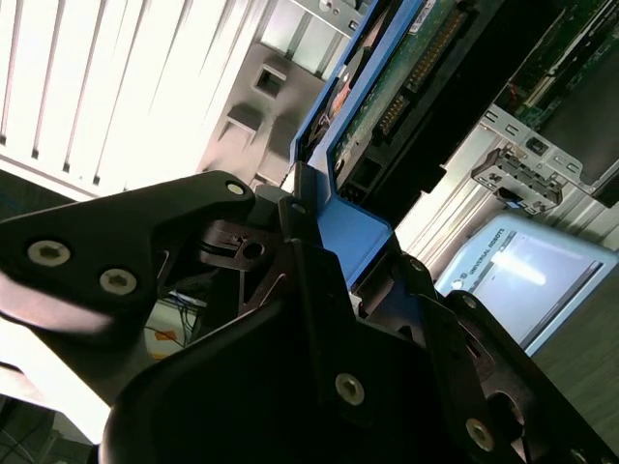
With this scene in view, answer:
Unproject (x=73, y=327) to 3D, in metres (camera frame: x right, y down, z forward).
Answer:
(-0.040, 0.017, 0.064)

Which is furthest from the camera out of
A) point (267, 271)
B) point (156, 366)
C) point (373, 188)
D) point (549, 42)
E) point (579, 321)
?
point (579, 321)

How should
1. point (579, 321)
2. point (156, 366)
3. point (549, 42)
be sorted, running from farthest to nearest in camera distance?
point (579, 321)
point (549, 42)
point (156, 366)

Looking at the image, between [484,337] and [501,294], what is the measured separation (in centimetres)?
52.3

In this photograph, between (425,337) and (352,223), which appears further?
(352,223)

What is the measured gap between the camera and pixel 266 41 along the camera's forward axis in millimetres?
424

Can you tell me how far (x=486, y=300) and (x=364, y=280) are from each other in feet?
1.670

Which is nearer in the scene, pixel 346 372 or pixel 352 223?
pixel 346 372

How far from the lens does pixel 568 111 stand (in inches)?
16.77

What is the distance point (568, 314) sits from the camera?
597 millimetres

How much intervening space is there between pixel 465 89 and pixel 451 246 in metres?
0.480

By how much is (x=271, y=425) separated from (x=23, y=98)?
0.558 meters

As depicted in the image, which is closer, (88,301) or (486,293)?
(88,301)

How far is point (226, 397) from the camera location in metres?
0.062

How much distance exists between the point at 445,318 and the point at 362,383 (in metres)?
0.040

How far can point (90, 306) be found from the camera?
0.063 metres

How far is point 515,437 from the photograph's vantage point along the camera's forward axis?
95 mm

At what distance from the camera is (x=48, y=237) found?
0.227 ft

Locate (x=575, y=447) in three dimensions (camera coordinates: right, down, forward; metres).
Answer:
(0.060, 0.048, 0.084)

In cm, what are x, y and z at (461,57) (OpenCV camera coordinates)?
(4.7, -5.3, 11.6)

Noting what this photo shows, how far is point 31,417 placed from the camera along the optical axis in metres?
1.874

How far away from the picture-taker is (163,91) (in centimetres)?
45.4

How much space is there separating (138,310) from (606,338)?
2326 mm
